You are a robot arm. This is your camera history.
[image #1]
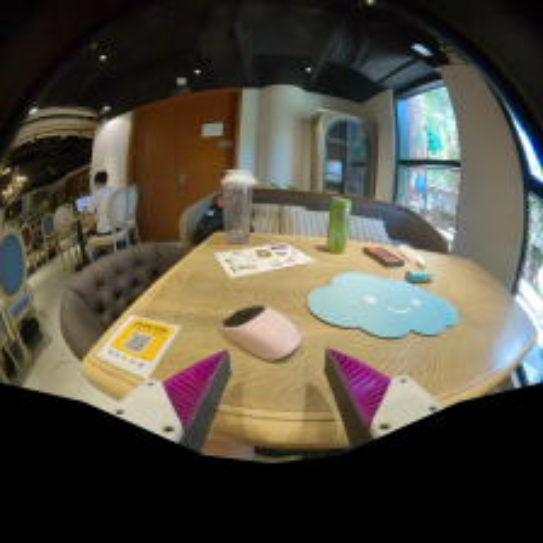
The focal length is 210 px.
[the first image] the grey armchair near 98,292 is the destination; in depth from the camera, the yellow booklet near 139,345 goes farther
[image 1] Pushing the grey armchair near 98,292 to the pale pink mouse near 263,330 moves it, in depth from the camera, closer
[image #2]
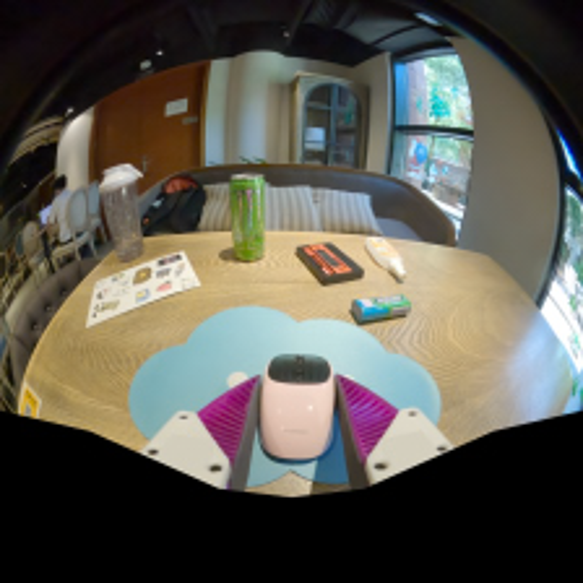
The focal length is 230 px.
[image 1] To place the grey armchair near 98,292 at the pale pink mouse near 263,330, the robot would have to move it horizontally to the right in the image.
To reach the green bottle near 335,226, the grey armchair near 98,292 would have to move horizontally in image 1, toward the right.
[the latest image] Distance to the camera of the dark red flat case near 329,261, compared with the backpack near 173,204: closer.
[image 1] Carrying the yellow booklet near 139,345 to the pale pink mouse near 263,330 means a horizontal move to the right in the frame.
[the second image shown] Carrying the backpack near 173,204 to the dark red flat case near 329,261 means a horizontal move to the right in the frame.
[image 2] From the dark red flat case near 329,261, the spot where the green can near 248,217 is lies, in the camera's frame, 137mm left, 72mm up and 28mm back.
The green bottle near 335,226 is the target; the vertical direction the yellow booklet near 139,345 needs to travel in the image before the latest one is up.
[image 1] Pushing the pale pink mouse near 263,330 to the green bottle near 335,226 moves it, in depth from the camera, farther
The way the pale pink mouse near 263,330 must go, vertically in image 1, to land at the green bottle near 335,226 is up.
